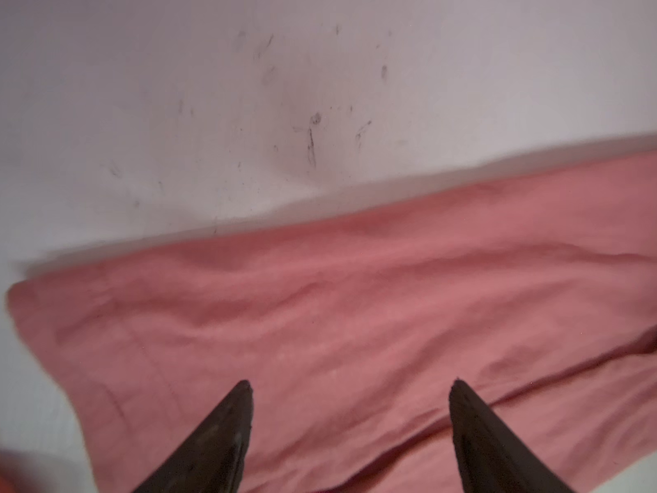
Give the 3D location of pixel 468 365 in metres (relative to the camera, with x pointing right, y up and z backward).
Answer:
(0.095, -0.074, -0.180)

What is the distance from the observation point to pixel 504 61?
150 millimetres

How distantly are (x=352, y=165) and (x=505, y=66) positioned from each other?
0.108m

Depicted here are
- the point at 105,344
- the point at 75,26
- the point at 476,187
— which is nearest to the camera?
the point at 75,26

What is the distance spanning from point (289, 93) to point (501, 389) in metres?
0.224

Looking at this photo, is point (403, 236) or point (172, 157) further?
point (403, 236)

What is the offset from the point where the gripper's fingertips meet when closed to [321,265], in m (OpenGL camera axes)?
(-0.010, 0.040, -0.056)

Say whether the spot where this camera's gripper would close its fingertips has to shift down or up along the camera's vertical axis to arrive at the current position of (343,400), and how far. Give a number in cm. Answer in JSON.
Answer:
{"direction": "down", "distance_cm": 3.7}

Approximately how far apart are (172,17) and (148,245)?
0.304ft

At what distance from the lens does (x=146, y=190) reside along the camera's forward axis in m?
0.131

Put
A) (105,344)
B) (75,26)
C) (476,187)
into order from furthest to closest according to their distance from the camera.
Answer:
(476,187) > (105,344) > (75,26)

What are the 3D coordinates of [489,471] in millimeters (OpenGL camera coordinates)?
(42, -55, -69)

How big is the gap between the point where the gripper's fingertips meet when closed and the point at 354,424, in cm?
9.4

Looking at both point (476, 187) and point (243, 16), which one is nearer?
point (243, 16)

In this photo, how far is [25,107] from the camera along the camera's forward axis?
0.119 m

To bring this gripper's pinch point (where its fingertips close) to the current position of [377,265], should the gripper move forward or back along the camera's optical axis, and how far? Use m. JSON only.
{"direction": "forward", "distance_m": 0.061}

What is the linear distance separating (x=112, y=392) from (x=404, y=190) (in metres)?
0.175

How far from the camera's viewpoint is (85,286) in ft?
0.437

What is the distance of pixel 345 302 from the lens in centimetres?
15.6

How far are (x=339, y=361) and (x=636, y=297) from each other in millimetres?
243

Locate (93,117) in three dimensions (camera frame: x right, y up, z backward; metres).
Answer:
(-0.098, 0.051, -0.123)

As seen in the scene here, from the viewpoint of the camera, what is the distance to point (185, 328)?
0.144 metres

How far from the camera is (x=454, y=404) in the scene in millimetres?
89

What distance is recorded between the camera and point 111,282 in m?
0.135

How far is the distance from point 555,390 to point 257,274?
23.3 centimetres

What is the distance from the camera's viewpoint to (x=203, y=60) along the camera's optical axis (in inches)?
4.97
